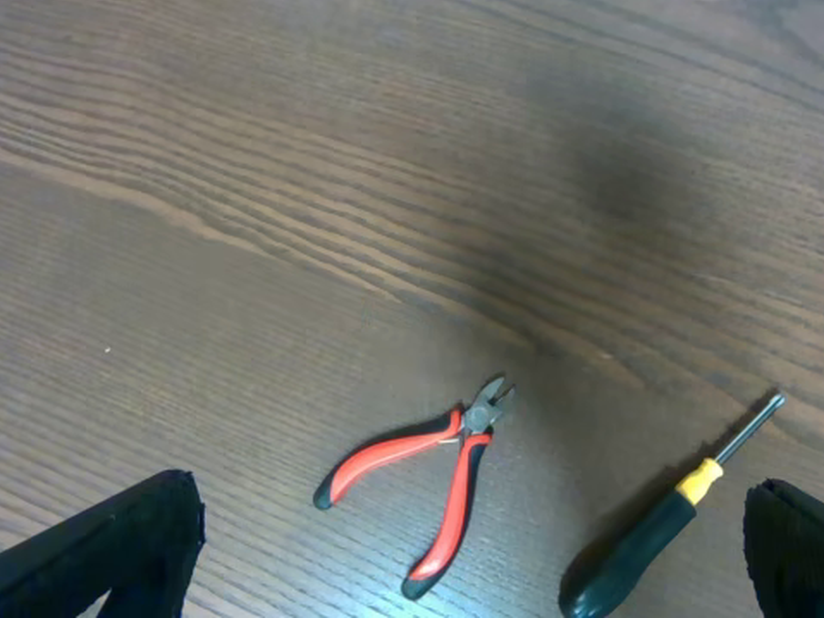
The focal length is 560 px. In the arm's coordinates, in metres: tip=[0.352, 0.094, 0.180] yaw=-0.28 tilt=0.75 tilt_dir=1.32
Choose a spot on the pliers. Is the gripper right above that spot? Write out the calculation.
Pliers: at (465, 422)
Going straight down, the gripper lands at: (482, 487)
Offset right in the picture ≈ -0.009 m
Offset up in the picture ≈ 0.032 m
Picture right, in the arm's axes = (cos(yaw), sin(yaw)) = (cos(-0.28), sin(-0.28)) = (0.961, -0.276)
Picture up, in the arm's axes = (-sin(yaw), cos(yaw)) = (0.276, 0.961)
Move = offset right × picture right + offset up × picture up = -0.009 × (0.961, -0.276) + 0.032 × (0.276, 0.961) = (0.000, 0.033) m
Goal = tip + move = (0.352, 0.094) + (0.000, 0.033) = (0.352, 0.127) m
Length of the move = √(0.000² + 0.033²) = 0.033 m
Lined up (within 0.02 m)? 0.033 ≥ 0.02, so no
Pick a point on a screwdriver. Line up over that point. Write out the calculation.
Screwdriver: at (599, 582)
Going straight down, the gripper lands at: (482, 487)
Offset right in the picture ≈ 0.053 m
Offset up in the picture ≈ -0.041 m
Picture right, in the arm's axes = (cos(yaw), sin(yaw)) = (cos(-0.28), sin(-0.28)) = (0.961, -0.276)
Picture up, in the arm's axes = (-sin(yaw), cos(yaw)) = (0.276, 0.961)
Move = offset right × picture right + offset up × picture up = 0.053 × (0.961, -0.276) + (-0.041) × (0.276, 0.961) = (0.040, -0.054) m
Goal = tip + move = (0.352, 0.094) + (0.040, -0.054) = (0.392, 0.040) m
Length of the move = √(0.040² + (-0.054)²) = 0.067 m
Already lined up (within 0.02 m)? 0.067 ≥ 0.02, so no
